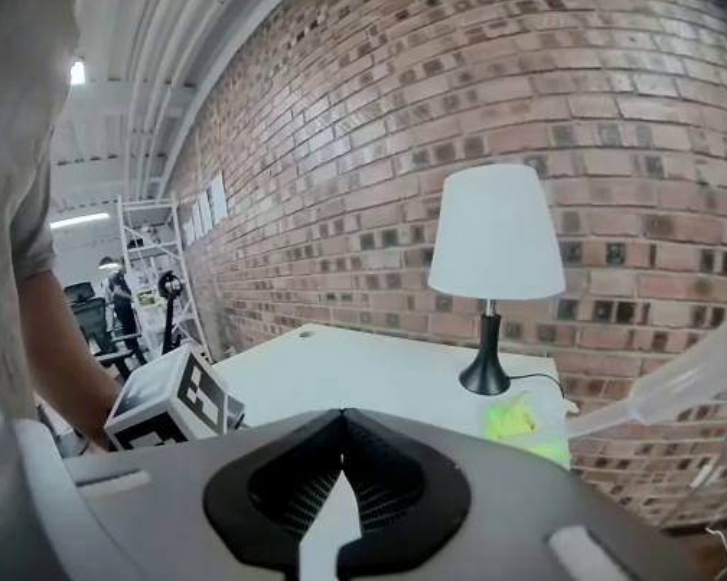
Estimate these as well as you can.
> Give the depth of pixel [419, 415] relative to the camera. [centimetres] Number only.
31.6
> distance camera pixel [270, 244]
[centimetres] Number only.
92.2
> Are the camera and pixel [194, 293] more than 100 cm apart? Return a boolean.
True
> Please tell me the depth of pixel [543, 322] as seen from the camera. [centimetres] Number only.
41.6
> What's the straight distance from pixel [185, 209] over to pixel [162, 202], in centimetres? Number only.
51.3
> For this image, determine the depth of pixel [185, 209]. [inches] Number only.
64.8
